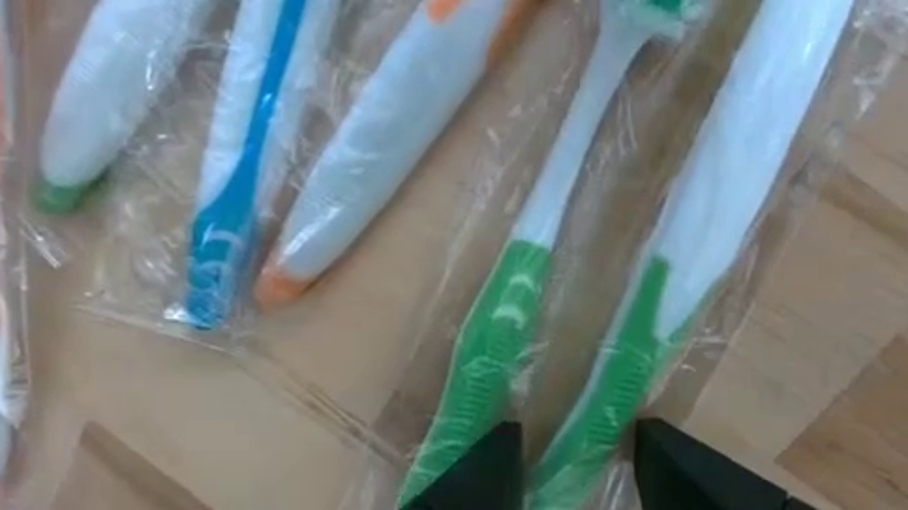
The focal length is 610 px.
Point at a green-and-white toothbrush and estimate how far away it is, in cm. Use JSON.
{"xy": [723, 186], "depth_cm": 8.1}
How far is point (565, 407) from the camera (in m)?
0.10
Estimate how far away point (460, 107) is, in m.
0.09
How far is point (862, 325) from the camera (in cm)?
8.7
